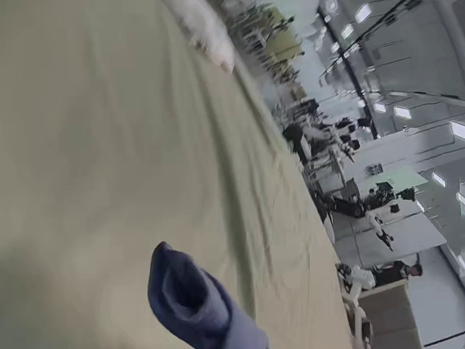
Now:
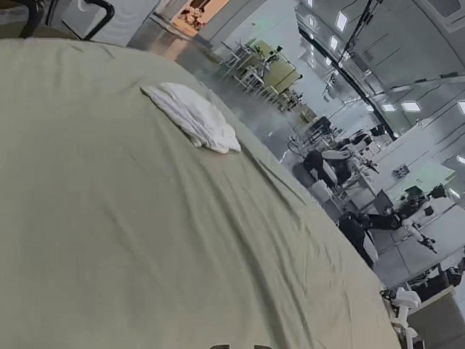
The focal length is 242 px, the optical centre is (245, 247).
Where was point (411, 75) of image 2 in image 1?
[412, 84]
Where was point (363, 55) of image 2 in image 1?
[372, 52]
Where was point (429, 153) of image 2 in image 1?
[406, 160]
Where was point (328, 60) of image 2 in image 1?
[335, 46]
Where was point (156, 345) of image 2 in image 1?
[80, 175]
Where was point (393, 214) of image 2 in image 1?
[359, 203]
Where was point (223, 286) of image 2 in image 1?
[185, 159]
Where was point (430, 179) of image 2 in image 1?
[402, 182]
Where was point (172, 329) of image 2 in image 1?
[108, 167]
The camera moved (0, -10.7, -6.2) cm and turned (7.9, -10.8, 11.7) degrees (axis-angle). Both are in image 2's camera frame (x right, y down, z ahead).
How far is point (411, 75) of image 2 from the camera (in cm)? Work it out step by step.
Match in image 1: (412, 84)
Lens distortion: too large to triangulate
Depth ≈ 521.6 cm
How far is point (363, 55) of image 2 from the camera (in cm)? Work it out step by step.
Match in image 1: (372, 52)
Lens distortion: too large to triangulate
Depth ≈ 540.4 cm
